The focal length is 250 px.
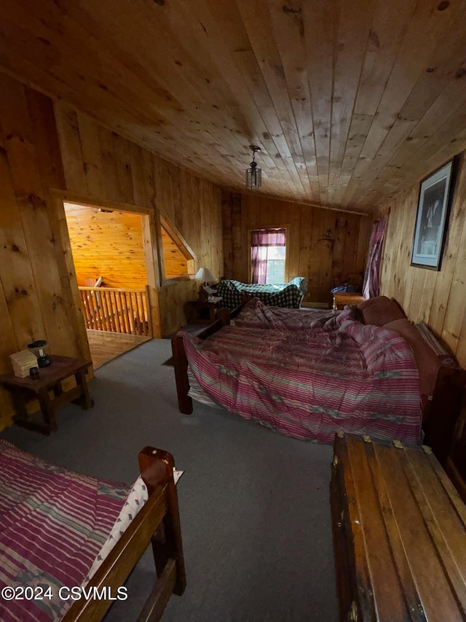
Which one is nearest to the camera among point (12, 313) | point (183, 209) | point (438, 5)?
point (438, 5)

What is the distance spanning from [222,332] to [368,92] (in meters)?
2.01

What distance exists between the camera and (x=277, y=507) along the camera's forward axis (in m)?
1.38

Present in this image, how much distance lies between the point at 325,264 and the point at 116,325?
4.40 meters

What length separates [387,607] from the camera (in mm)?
701

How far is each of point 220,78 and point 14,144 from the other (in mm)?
1726

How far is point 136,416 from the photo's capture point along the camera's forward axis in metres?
2.18

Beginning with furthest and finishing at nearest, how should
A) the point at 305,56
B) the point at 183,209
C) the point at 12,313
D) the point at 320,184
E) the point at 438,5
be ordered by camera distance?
the point at 183,209 → the point at 320,184 → the point at 12,313 → the point at 305,56 → the point at 438,5

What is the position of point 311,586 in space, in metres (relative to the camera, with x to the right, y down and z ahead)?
(0.33, 1.16, 1.06)

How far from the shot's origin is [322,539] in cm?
123

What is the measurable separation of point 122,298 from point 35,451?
2.90 m

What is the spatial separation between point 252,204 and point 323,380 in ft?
16.2

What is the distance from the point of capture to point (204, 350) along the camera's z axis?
2.04 meters

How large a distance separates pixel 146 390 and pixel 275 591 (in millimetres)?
1874

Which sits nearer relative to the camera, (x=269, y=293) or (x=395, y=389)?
(x=395, y=389)

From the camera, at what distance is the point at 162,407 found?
227 centimetres

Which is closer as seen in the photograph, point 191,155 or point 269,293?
point 191,155

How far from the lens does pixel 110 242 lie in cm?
454

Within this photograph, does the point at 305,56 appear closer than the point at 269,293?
Yes

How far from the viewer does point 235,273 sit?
6.24m

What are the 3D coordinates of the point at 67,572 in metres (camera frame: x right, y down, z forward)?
(-0.55, 0.86, 0.83)

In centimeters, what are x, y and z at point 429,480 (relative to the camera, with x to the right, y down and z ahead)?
(82, 71, 106)

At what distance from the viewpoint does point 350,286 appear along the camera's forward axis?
4.97m
